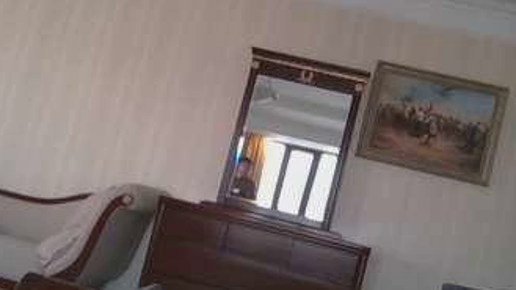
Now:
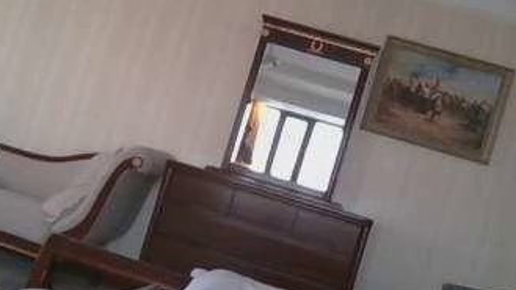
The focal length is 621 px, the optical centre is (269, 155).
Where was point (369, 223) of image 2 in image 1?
[366, 251]
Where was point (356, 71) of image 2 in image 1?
[348, 98]
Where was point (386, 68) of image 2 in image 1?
[378, 93]
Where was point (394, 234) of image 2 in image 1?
[395, 261]
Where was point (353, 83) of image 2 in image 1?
[346, 111]
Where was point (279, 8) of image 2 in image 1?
[268, 40]
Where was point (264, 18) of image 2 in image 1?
[253, 50]
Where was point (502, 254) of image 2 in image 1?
[509, 278]
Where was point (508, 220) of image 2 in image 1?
[513, 242]
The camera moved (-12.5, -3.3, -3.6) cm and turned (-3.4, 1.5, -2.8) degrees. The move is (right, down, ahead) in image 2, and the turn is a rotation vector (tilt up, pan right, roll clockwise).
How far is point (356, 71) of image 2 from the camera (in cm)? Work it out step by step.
Match in image 1: (348, 98)
Lens distortion: small
With the camera's turn undone = (348, 98) rotated by (3.4, -1.5, 2.8) degrees = (336, 64)
Disparity in x = 336 − 356 = -20 px
Pixels from centre = 336 − 269 = 67 px
Depth = (focal length × move right − pixels from centre × move ahead) ÷ disparity = (621 × (-12.5) − 67 × (-3.6)) ÷ (-20) = (-7762.5 − (-241.2)) ÷ (-20) = -7521.3 ÷ (-20) = 376.1 cm
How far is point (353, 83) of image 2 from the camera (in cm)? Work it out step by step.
Match in image 1: (346, 111)
Lens distortion: small
With the camera's turn undone = (346, 111) rotated by (3.4, -1.5, 2.8) degrees = (333, 77)
Disparity in x = 333 − 353 = -20 px
Pixels from centre = 333 − 269 = 64 px
Depth = (focal length × move right − pixels from centre × move ahead) ÷ disparity = (621 × (-12.5) − 64 × (-3.6)) ÷ (-20) = (-7762.5 − (-230.4)) ÷ (-20) = -7532.1 ÷ (-20) = 376.6 cm
